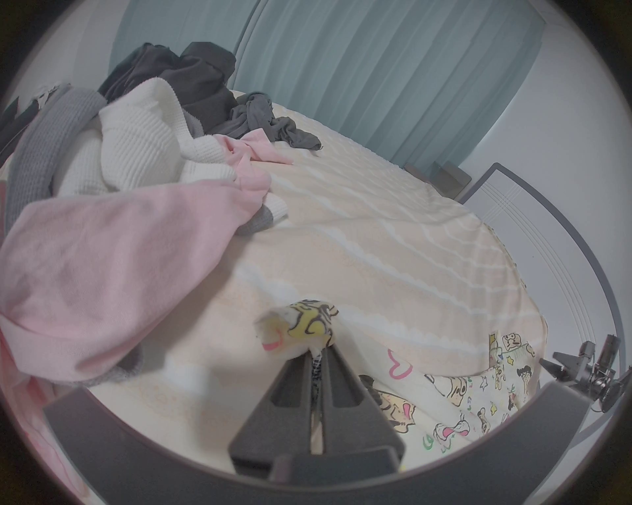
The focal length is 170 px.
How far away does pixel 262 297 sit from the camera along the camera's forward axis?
0.11 m

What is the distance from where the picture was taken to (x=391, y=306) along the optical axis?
0.522ft

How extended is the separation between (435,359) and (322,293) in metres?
0.15

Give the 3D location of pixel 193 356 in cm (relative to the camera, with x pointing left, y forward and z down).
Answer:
(6.8, 7.3, 5.8)

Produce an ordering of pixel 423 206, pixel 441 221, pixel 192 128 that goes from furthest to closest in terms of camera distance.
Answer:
pixel 423 206 → pixel 441 221 → pixel 192 128

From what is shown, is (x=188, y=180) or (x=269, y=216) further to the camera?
(x=269, y=216)

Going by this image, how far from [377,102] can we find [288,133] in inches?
37.67

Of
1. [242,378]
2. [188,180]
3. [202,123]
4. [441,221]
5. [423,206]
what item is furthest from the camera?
[423,206]

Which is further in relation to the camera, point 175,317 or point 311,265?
point 311,265

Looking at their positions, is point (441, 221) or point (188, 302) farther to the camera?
point (441, 221)

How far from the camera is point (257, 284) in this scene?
0.12 meters

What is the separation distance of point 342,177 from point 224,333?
1.062 feet

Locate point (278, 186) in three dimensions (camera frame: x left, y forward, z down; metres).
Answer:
(0.046, 0.205, -0.084)

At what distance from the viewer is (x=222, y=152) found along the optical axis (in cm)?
12.8

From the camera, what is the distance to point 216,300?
0.320 feet

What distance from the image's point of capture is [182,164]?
9.7 centimetres

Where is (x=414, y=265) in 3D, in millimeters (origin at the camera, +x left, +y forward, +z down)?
(-146, 227, 19)

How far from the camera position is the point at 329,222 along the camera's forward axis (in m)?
0.19

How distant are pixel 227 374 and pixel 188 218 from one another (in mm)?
86

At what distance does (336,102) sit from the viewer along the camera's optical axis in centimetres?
83.9

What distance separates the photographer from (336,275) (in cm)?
15.0

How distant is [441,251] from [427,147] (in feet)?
3.94

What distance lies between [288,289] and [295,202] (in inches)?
4.48
